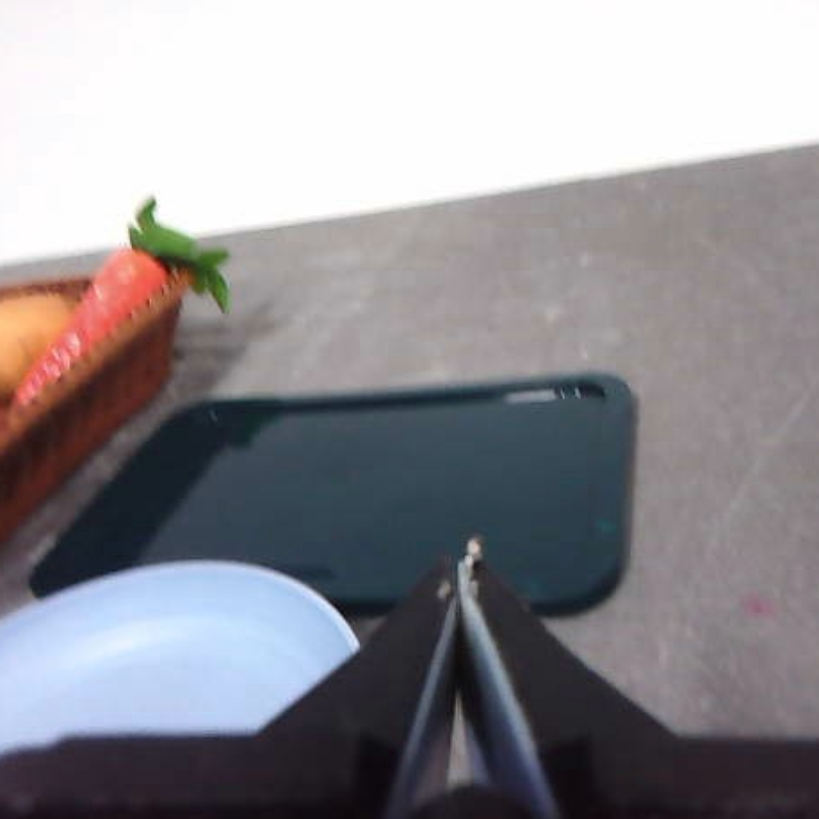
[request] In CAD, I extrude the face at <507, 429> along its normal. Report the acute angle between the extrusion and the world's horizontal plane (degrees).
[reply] 89
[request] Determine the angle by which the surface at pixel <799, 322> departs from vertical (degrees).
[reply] 90
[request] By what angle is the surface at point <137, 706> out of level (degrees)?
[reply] 3
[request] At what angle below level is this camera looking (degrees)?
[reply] 30
